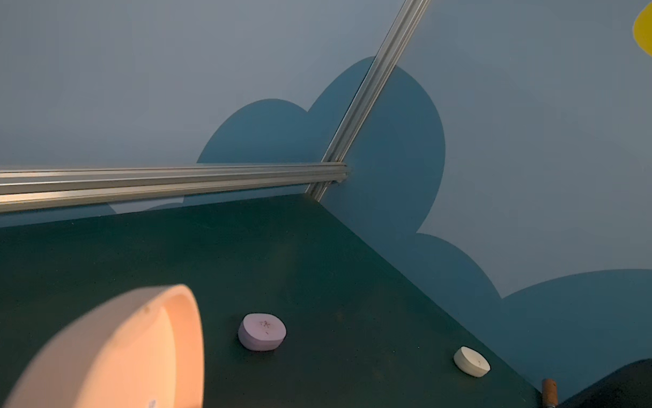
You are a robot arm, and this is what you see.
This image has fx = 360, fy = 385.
Prompt: What's the distance to the spot at pixel x=146, y=128 from the camera position? In millimeters, please. Number only.
Response: 458

Prompt: What's the distance to the spot at pixel x=79, y=245 from the camera position? In millimeters, please. Number only.
Response: 394

Prompt: What's the distance to the spot at pixel x=489, y=242 from the camera position? In millimeters, please. Number only.
Response: 783

Prompt: What's the distance to the spot at pixel x=642, y=9 from the camera position? In millimeters, please. Number only.
Response: 664

Prompt: What's the distance to the spot at pixel x=221, y=158 from the camera position? In millimeters, please. Number only.
Response: 605

Prompt: What's the distance to the spot at pixel x=133, y=64 from the camera position? In millimeters, please. Number only.
Response: 406

Prompt: Let me check the distance from the spot at pixel x=133, y=64 to the spot at pixel x=79, y=245. In millimeters, please. Number only.
Response: 205

Prompt: what is distance of the spot at pixel x=265, y=178 to the camera
In millimeters, please. Number only.
Response: 641

